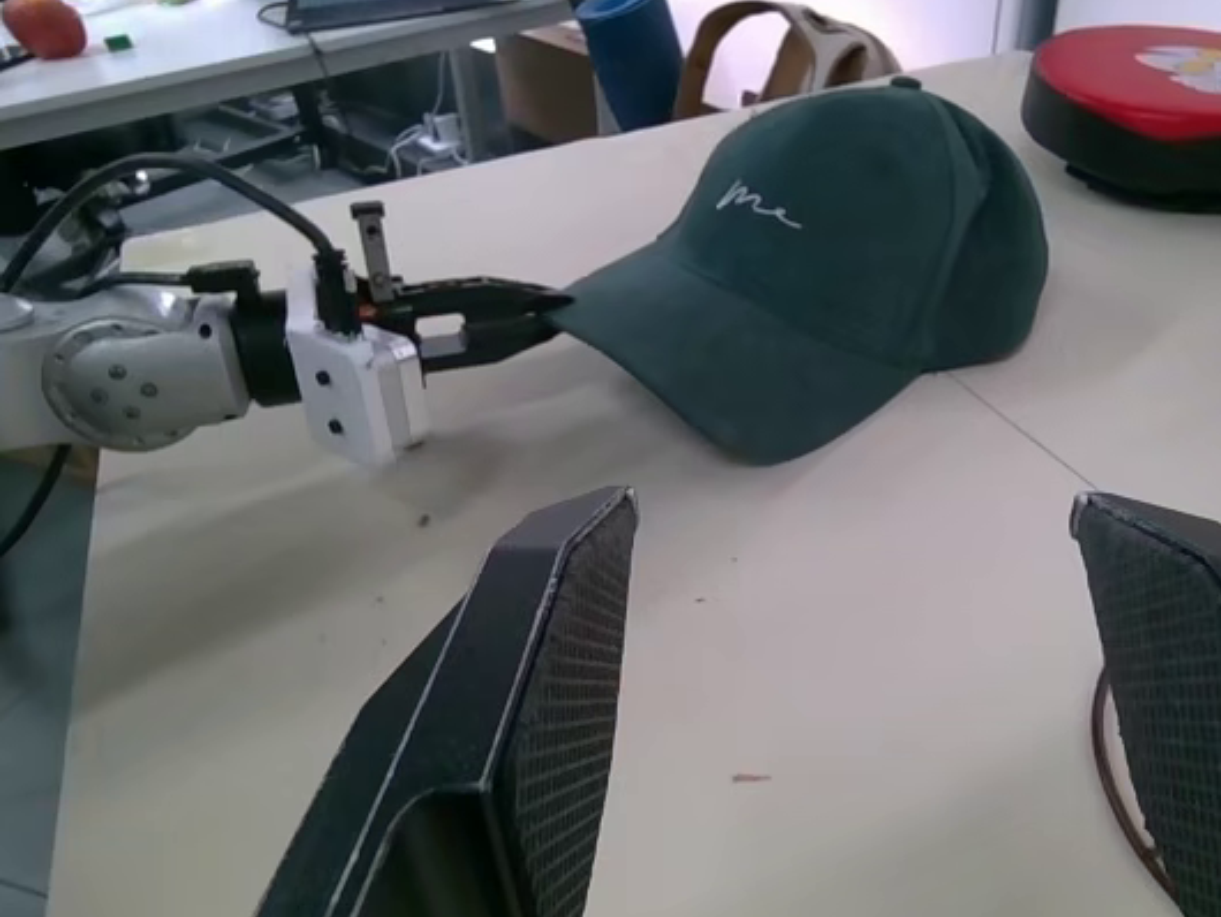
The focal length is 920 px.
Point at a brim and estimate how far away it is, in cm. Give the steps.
Pixel: (749, 381)
Edge pixels: (574, 285), (851, 427)
Apparent size = √((851 − 574)² + (427 − 285)²) = 311 px
Physical size ≈ 15.2 cm
Distance = focal length × physical size / apparent size = 920 × 15.2 / 311 = 45.0 cm
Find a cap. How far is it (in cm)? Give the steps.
Pixel: (853, 249)
Edge pixels: (710, 162), (915, 374)
Apparent size = √((915 − 710)² + (374 − 162)²) = 295 px
Physical size ≈ 15.1 cm
Distance = focal length × physical size / apparent size = 920 × 15.1 / 295 = 47.1 cm
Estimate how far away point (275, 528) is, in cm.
40.2
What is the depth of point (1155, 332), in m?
0.50
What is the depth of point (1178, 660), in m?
0.08
